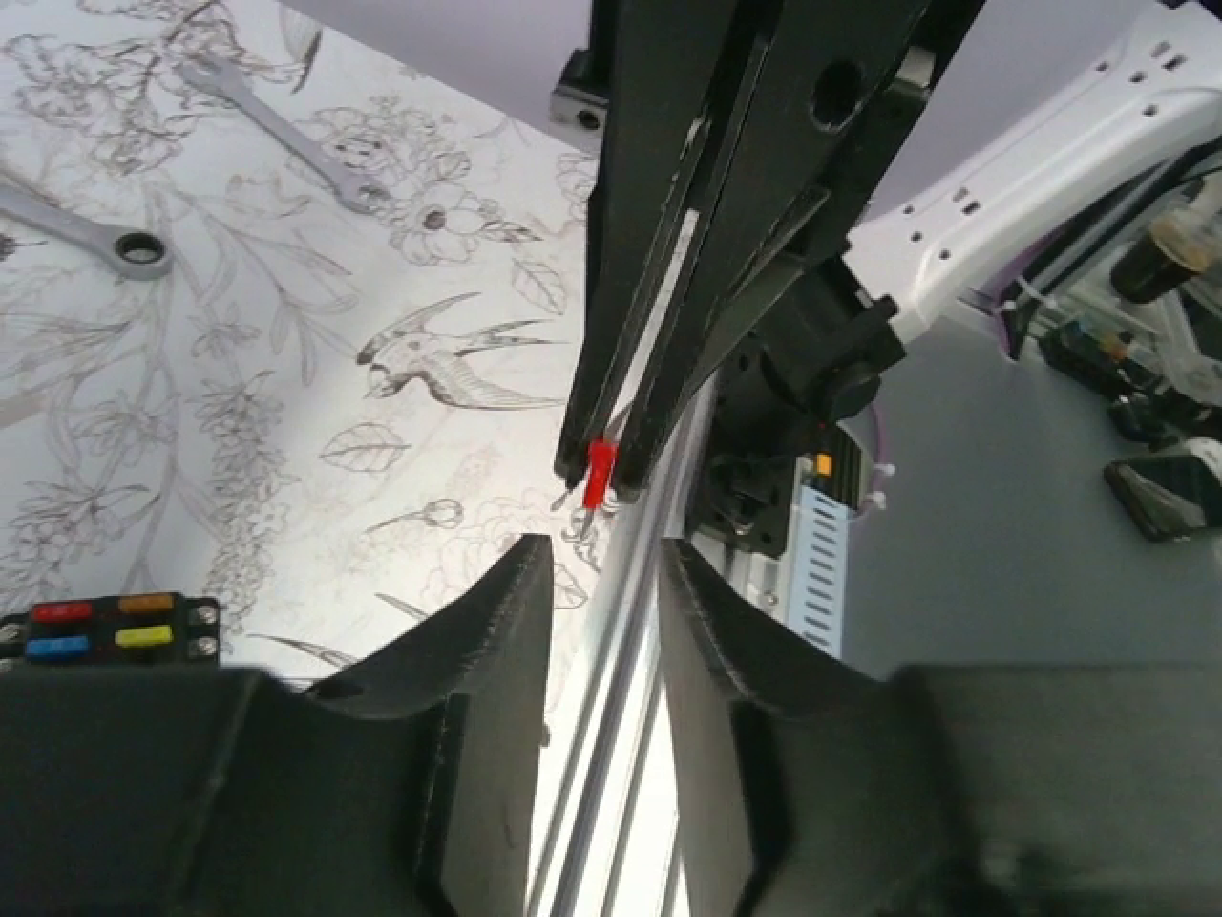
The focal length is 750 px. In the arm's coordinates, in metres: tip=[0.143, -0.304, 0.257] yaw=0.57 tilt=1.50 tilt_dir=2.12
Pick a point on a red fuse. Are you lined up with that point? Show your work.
Red fuse: pixel (52, 612)
Going straight down, the gripper lands at: (419, 796)
Gap right in the image ~ -0.163 m
Gap up in the image ~ 0.053 m
Image right, in the arm's axes = (cos(yaw), sin(yaw)) = (cos(0.57), sin(0.57)) = (0.842, 0.540)
Image up, in the arm's axes = (-sin(yaw), cos(yaw)) = (-0.540, 0.842)
Move = gap right * image right + gap up * image up = -0.163 * (0.842, 0.540) + 0.053 * (-0.540, 0.842) = (-0.166, -0.043) m
Target = tip + move = (0.143, -0.304) + (-0.166, -0.043) = (-0.023, -0.347) m
Distance to move = sqrt((-0.166)**2 + (-0.043)**2) = 0.171 m
Lined up (within 0.02 m)? 0.171 >= 0.02, so no
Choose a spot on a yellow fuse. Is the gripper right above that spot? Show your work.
Yellow fuse: pixel (138, 639)
Going straight down, the gripper lands at: (419, 796)
Gap right in the image ~ -0.129 m
Gap up in the image ~ 0.047 m
Image right, in the arm's axes = (cos(yaw), sin(yaw)) = (cos(0.57), sin(0.57)) = (0.842, 0.540)
Image up, in the arm's axes = (-sin(yaw), cos(yaw)) = (-0.540, 0.842)
Move = gap right * image right + gap up * image up = -0.129 * (0.842, 0.540) + 0.047 * (-0.540, 0.842) = (-0.134, -0.030) m
Target = tip + move = (0.143, -0.304) + (-0.134, -0.030) = (0.009, -0.334) m
Distance to move = sqrt((-0.134)**2 + (-0.030)**2) = 0.137 m
Lined up (within 0.02 m)? 0.137 >= 0.02, so no
